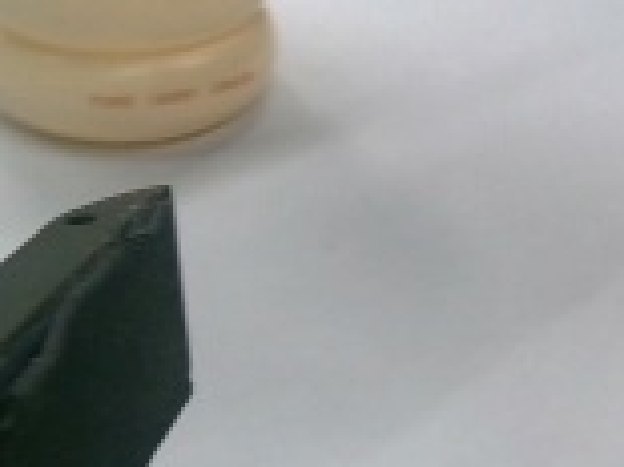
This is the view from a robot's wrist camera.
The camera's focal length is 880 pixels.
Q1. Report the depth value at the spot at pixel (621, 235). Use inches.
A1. approx. 10.8 inches

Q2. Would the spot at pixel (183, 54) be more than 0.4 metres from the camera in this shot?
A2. no

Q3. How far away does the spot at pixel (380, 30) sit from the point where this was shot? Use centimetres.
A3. approx. 38.6 centimetres

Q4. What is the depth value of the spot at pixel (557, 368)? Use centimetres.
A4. approx. 22.8 centimetres

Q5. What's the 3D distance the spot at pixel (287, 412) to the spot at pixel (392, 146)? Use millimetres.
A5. approx. 126 millimetres

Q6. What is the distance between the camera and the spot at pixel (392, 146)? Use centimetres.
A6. approx. 31.1 centimetres

